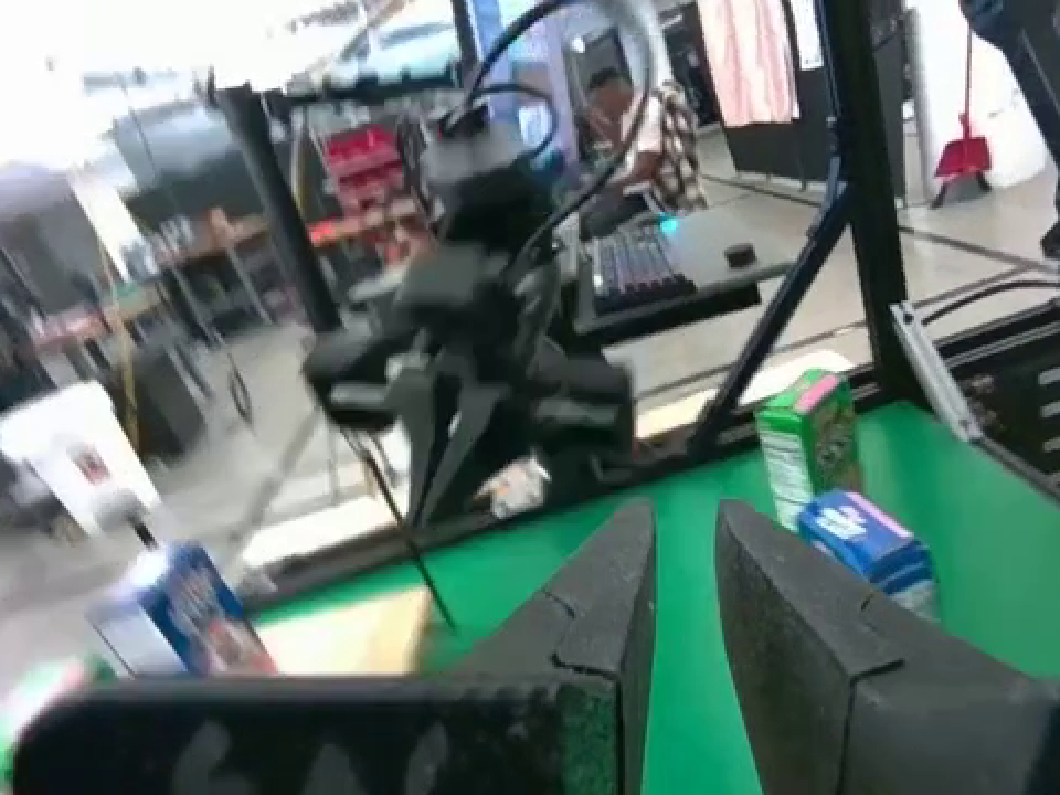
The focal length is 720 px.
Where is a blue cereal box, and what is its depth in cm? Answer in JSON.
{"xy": [851, 531], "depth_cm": 38.9}
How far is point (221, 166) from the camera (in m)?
4.36
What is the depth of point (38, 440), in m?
3.20
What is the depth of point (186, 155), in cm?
428.9
